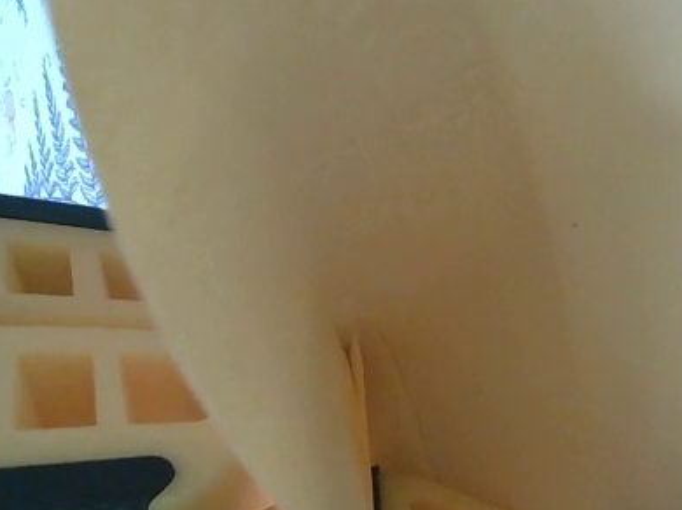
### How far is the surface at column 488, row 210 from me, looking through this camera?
7.5 centimetres

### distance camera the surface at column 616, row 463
6.9 centimetres

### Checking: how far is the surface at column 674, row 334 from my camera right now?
6.1 centimetres

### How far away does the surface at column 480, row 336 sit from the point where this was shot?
7.8 centimetres

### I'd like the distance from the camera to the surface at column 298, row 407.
7.6 centimetres

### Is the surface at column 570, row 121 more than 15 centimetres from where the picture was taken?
no

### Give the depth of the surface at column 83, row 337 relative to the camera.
7.8 centimetres

